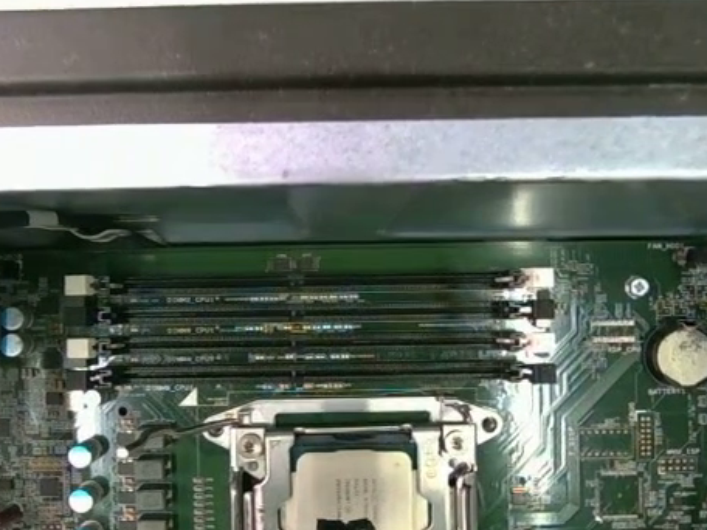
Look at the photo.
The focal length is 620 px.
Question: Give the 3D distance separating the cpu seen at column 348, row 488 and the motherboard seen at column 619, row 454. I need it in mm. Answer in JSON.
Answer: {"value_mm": 96}

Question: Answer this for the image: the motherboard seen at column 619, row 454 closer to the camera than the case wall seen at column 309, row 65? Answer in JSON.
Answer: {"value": false}

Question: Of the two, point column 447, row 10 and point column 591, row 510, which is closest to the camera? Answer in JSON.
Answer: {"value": "point column 447, row 10"}

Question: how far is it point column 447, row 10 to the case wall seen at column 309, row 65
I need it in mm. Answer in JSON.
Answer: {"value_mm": 15}

